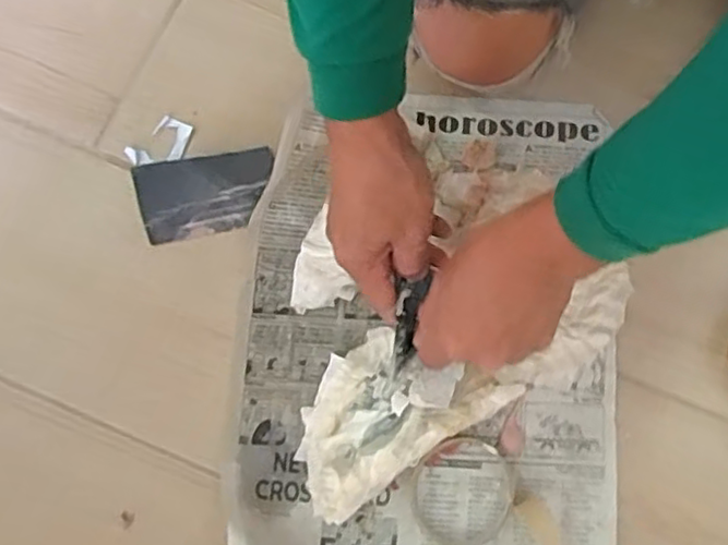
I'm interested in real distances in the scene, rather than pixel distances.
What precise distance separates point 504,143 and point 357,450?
285mm

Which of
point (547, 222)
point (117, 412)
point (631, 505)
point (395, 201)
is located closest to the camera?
point (547, 222)

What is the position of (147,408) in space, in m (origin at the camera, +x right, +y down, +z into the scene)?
(-0.171, 0.109, 0.616)

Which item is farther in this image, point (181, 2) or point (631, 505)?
point (181, 2)

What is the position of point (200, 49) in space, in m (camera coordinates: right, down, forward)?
(-0.143, -0.202, 0.653)

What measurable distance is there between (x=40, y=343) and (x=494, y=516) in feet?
1.309

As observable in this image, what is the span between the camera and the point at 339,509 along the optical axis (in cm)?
55.7

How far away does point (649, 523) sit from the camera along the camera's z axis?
55.5 centimetres

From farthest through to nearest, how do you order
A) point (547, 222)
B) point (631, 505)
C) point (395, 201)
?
point (631, 505), point (395, 201), point (547, 222)

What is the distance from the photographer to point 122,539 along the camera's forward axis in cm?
59.8

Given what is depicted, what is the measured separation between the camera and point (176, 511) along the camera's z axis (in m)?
0.598

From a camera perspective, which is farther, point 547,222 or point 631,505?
point 631,505

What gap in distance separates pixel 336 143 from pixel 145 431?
31.5cm

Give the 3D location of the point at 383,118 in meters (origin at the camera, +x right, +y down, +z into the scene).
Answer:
(0.014, -0.093, 0.422)

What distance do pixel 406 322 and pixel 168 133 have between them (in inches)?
11.28

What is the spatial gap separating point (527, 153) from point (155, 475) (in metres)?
0.405

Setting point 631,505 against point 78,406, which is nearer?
point 631,505

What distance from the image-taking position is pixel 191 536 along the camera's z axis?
59.7 centimetres

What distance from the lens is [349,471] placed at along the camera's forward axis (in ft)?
1.821

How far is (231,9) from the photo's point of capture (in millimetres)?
652

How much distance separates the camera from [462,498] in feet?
1.890

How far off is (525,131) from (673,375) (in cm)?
24.5

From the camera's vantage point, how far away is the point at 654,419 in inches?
22.49
